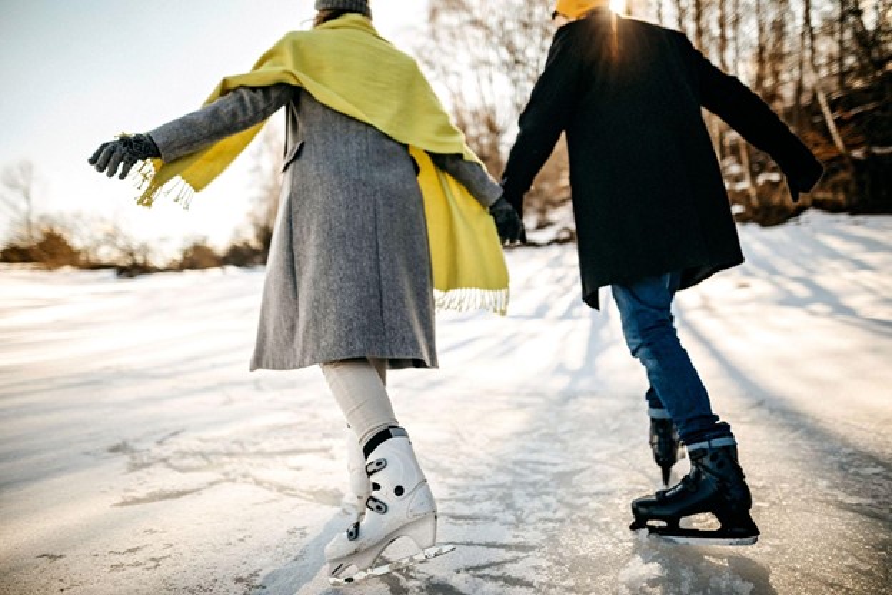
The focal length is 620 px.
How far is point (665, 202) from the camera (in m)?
1.725
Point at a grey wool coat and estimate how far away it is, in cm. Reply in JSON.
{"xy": [335, 233], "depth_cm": 157.6}
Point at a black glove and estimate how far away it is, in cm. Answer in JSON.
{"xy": [123, 153], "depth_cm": 143.2}
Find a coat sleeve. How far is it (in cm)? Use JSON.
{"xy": [543, 117], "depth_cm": 182.1}
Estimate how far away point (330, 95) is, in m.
1.617
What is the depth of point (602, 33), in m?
1.834
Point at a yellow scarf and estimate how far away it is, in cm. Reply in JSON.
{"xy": [386, 112], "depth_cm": 171.2}
